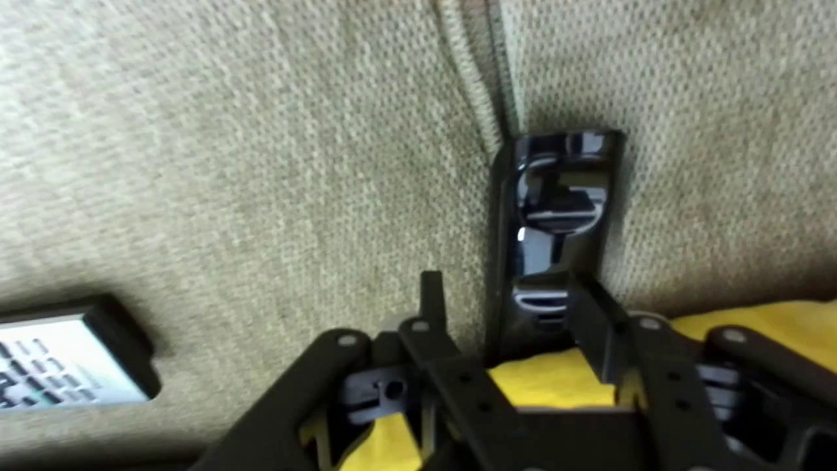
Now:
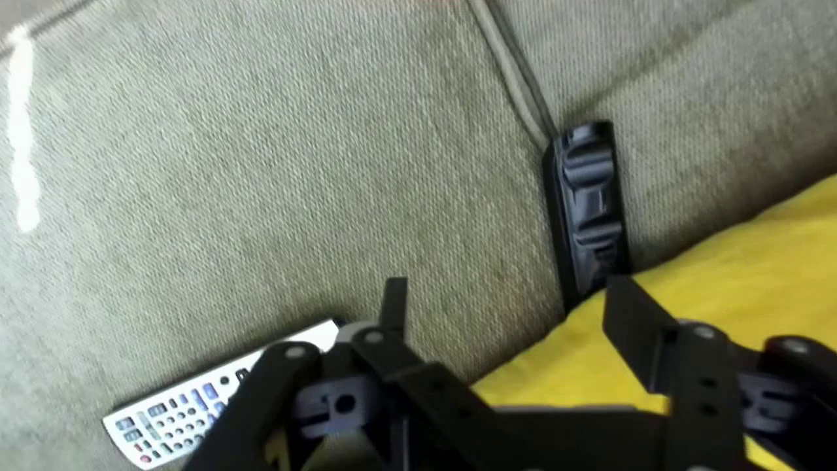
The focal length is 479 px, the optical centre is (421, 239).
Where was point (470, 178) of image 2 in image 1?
[339, 142]
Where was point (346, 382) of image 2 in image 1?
on the gripper
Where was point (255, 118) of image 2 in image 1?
out of view
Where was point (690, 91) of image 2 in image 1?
[750, 80]
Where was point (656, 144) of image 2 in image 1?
[659, 158]
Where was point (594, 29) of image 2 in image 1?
out of view
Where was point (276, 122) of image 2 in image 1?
out of view
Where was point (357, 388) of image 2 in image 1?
on the gripper
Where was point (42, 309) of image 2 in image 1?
out of view
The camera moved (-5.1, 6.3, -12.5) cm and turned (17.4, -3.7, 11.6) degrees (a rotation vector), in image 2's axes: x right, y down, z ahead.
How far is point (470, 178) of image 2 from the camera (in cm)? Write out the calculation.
Match in image 1: (339, 142)
Lens distortion: small
Without the rotation = (339, 142) rotated by (-17.4, 3.7, -11.6) degrees = (368, 303)
Disparity in y = 303 - 178 = 125 px
Pixels from centre = 303 - 239 = 64 px
Depth = (focal length * move down - pixels from centre * move ahead) / disparity = (479 * 6.3 - 64 * (-12.5)) / 125 = (3017.7 - (-800)) / 125 = 3817.7 / 125 = 30.5 cm
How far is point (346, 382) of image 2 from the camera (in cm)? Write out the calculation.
Match in image 1: it moves with the camera, so can't triangulate
Depth by eye ≈ 11.4 cm
